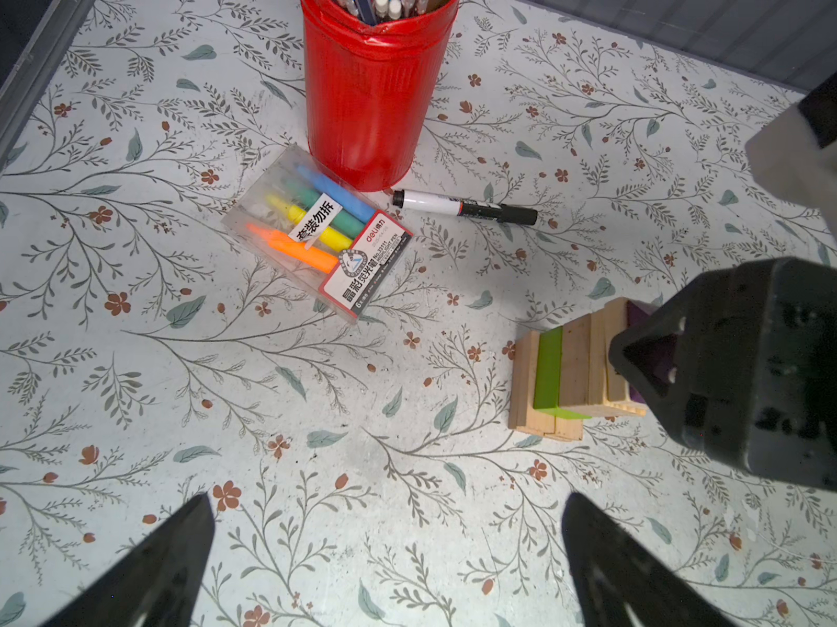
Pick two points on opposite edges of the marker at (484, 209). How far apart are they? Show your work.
Physical span ≈ 14.7 cm
Endpoints: (392, 197), (537, 217)
Span in pixels = √((537 − 392)² + (217 − 197)²) = 146 px
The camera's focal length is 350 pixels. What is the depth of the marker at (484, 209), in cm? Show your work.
Depth = focal length × physical span / span in pixels = 350 × 14.7 / 146 = 35.2 cm
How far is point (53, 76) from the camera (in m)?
0.324
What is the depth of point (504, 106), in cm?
40.3
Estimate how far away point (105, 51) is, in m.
0.338
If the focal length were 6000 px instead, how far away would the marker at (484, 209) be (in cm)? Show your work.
Depth = focal length × physical span / span in pixels = 6000 × 14.7 / 146 = 604.1 cm
